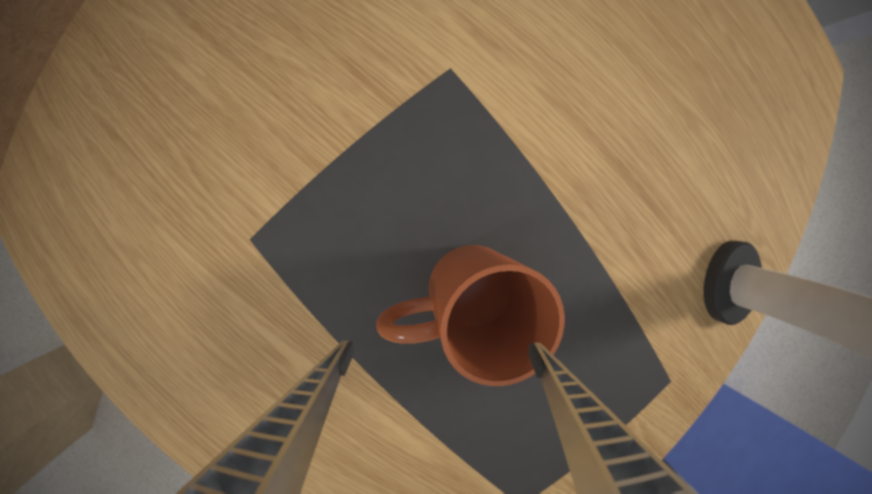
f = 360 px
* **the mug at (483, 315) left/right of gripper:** Right
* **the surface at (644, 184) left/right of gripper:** Right
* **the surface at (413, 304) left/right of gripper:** Left
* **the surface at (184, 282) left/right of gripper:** Left
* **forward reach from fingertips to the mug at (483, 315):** 0.127 m
